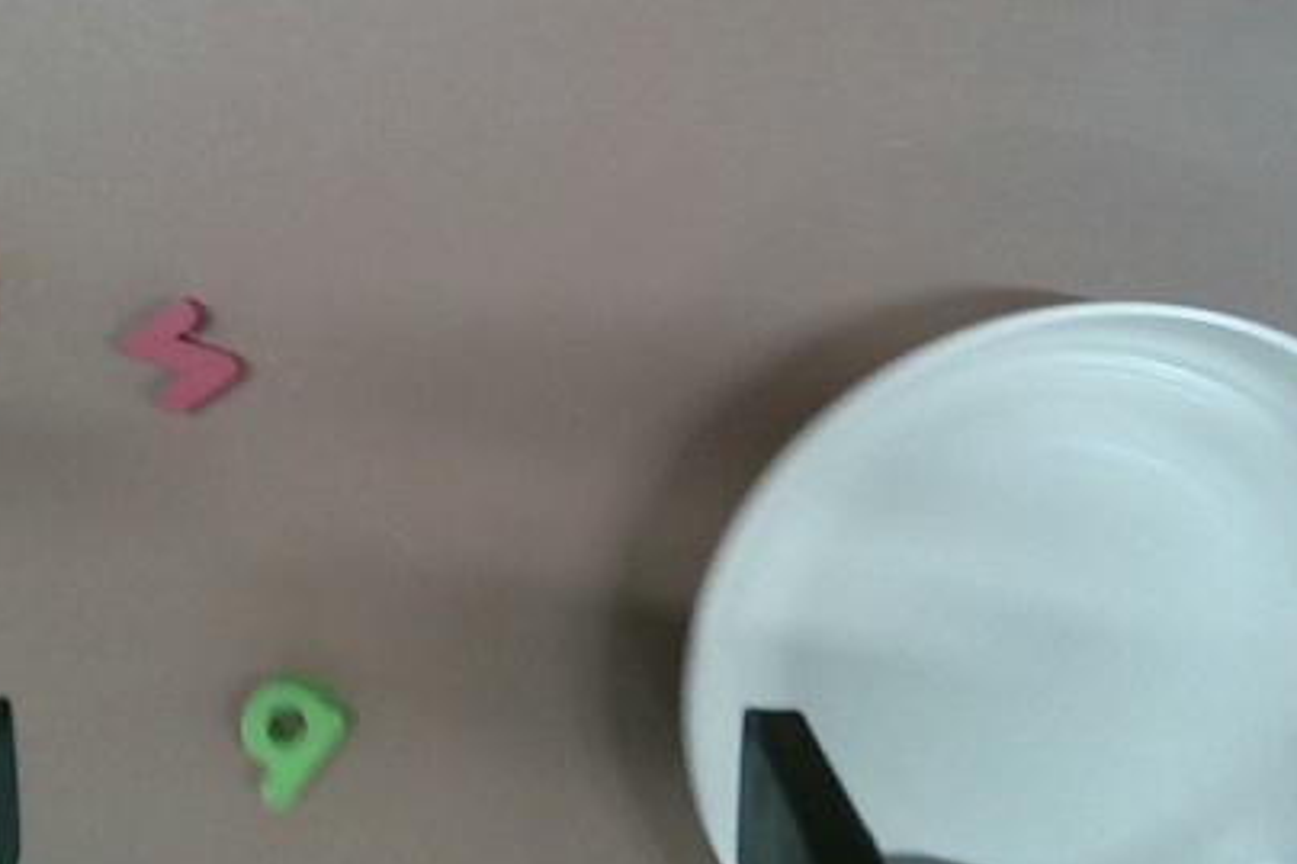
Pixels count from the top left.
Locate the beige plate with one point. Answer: (1105, 599)
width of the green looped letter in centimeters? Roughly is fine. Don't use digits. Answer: three centimetres
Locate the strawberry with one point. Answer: no strawberry in view
